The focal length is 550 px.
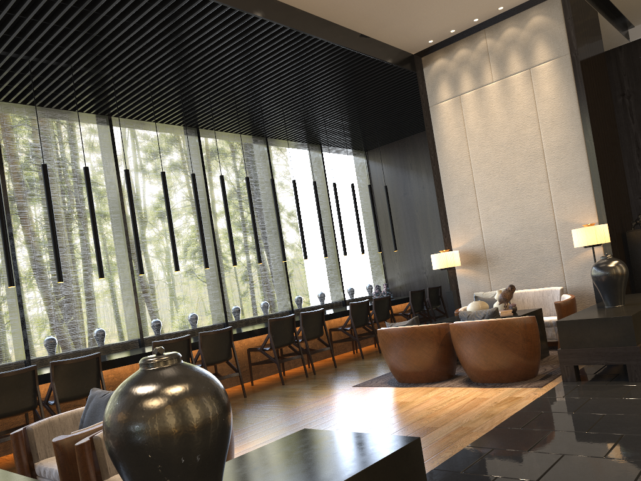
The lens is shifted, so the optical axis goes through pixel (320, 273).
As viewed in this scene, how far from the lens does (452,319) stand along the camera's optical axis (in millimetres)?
6265

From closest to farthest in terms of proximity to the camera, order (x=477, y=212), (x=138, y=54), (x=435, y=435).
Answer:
(x=435, y=435), (x=138, y=54), (x=477, y=212)

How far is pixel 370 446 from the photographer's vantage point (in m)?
1.95

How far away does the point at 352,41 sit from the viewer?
6.81 m

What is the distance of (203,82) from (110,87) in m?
1.15

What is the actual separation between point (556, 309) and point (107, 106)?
618 centimetres

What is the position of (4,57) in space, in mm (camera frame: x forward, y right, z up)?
(5711, -3255, 2219)

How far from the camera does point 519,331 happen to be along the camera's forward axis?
4822mm

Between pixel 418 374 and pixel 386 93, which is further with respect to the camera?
pixel 386 93

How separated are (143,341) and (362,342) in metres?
3.57

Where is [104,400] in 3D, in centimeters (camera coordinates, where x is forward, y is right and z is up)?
(330, -129, -76)

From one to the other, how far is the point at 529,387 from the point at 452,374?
3.30 ft

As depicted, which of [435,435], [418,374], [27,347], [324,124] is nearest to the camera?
[435,435]

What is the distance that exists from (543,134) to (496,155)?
632mm

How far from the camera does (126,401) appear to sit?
127 cm

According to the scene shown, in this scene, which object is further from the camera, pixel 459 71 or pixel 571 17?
pixel 459 71

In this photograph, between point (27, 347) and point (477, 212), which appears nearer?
point (27, 347)

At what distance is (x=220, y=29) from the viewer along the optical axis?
580 cm

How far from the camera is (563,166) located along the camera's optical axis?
21.9ft

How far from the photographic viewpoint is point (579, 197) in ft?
21.6

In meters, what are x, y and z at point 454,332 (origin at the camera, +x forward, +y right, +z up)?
(5.13, 1.24, -0.55)

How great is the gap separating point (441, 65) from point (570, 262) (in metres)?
3.20

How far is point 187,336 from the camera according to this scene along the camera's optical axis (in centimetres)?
590
